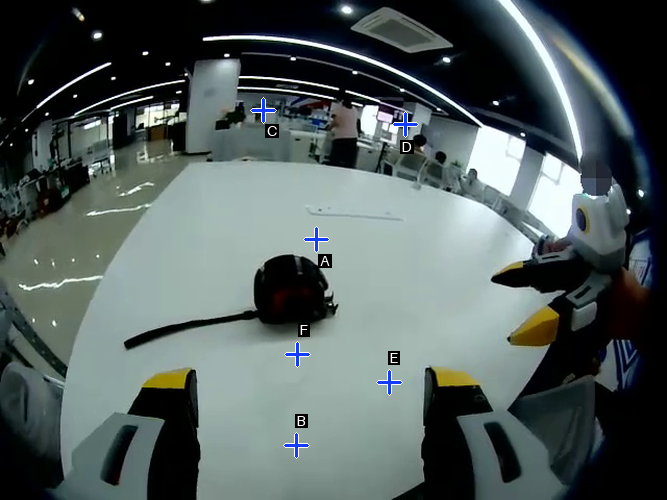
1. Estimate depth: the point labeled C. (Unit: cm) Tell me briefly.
Roughly 449.5 cm.
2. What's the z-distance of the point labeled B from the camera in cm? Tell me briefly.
Somewhere near 16.3 cm.
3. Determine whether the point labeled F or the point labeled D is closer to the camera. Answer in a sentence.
The point labeled F is in front.
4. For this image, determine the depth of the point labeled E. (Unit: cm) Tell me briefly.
Looks like 23.6 cm.
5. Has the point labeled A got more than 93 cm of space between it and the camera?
no
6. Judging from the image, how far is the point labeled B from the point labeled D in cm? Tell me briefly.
Around 548.7 cm, point to point.
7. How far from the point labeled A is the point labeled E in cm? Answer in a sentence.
My estimate is 32.1 cm.
